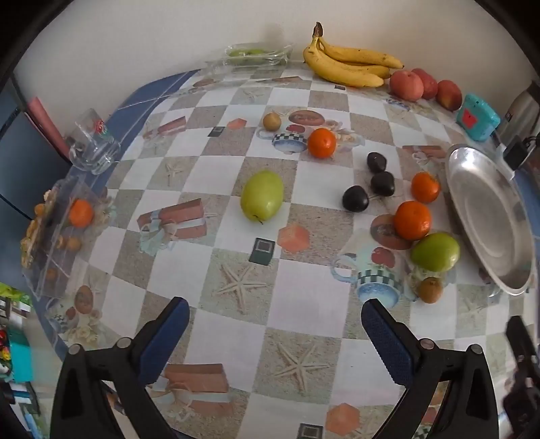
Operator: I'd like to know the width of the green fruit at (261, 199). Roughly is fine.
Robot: approx. 38 millimeters
